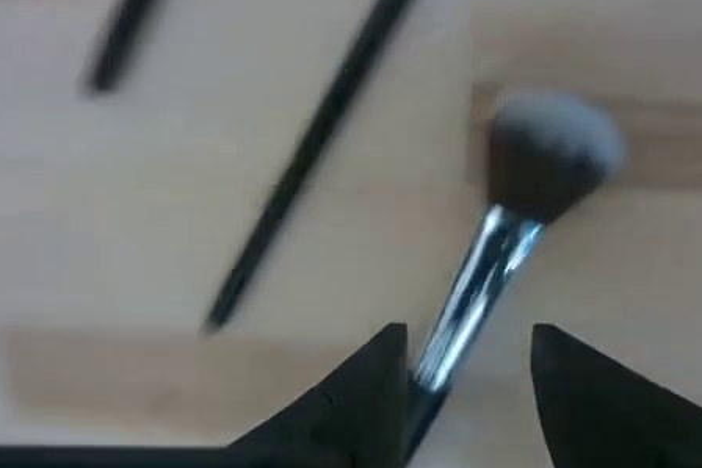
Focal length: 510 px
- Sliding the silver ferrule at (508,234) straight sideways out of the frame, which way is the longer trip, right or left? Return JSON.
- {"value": "left"}
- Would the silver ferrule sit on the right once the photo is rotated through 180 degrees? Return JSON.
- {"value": "no"}
